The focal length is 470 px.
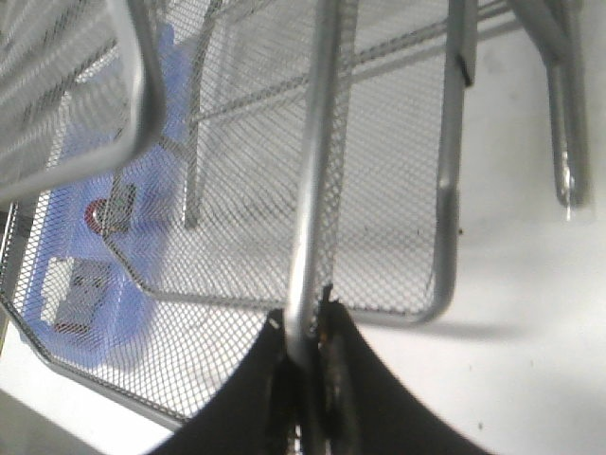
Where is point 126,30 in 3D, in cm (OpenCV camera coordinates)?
(-3.0, -3.2, 8.2)

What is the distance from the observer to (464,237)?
0.701 feet

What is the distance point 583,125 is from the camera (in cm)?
18.7

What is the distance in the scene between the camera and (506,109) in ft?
0.706

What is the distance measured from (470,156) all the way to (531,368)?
0.096 m

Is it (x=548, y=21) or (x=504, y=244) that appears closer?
(x=548, y=21)

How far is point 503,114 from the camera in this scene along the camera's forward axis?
215 millimetres

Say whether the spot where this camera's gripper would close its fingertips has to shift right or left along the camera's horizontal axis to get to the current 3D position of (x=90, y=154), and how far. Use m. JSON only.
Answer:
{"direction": "left", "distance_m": 0.055}

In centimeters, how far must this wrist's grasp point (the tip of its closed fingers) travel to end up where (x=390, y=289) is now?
12.6

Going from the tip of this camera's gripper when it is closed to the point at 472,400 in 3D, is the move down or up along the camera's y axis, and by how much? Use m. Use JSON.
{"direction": "down", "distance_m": 0.044}

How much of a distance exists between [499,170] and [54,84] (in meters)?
0.185

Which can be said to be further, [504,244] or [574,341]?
[504,244]

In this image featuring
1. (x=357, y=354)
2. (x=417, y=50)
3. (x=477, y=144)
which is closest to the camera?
(x=357, y=354)

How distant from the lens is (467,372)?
7.81 inches

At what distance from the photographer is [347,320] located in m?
0.103

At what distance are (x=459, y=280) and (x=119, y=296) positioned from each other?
28.0 cm

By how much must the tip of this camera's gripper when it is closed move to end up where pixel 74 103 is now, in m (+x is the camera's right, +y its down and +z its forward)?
(-0.075, -0.068, 0.034)

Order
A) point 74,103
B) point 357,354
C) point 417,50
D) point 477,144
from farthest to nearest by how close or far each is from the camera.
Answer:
point 417,50
point 477,144
point 74,103
point 357,354

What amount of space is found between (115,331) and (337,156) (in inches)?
13.06

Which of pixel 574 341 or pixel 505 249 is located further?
pixel 505 249

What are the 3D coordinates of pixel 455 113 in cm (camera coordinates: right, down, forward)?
(5.0, -3.3, 15.0)

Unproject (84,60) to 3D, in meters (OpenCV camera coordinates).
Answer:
(-0.070, -0.050, 0.152)

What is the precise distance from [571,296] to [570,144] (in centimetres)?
5.9

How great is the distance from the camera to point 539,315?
0.184 meters

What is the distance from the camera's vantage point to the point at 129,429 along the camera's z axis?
375 millimetres

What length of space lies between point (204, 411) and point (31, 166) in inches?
5.42

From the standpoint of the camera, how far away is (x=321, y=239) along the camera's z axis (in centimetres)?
10.1
